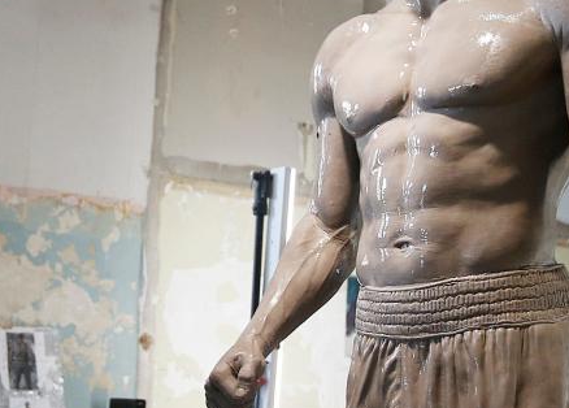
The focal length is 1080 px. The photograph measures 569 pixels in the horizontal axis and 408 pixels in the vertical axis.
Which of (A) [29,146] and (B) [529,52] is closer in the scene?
(B) [529,52]

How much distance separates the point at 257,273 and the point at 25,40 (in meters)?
1.61

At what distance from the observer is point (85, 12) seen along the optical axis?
16.6 feet

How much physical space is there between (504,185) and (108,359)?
3.55 metres

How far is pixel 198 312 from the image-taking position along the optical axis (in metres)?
5.12

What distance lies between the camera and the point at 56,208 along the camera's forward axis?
15.9 feet

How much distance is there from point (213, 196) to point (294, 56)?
897 mm

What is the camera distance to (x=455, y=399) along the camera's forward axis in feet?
4.98

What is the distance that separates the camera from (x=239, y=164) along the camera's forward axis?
17.5 feet

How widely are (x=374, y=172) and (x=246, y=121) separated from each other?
12.3ft

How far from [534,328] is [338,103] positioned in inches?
19.5

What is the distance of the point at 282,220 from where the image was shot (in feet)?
14.5

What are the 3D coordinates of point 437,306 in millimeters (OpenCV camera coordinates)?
(213, 143, 1557)

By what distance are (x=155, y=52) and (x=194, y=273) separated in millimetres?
1085

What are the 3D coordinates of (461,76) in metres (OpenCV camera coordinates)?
(0.26, -0.19, 1.60)

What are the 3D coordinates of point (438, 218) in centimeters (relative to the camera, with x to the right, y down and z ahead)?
(22, 2, 158)

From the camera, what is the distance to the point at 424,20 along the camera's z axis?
5.75ft

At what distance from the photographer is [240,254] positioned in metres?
5.27

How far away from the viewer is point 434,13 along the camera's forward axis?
1723mm

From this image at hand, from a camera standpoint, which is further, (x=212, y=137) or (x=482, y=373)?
(x=212, y=137)

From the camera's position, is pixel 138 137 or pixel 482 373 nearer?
pixel 482 373
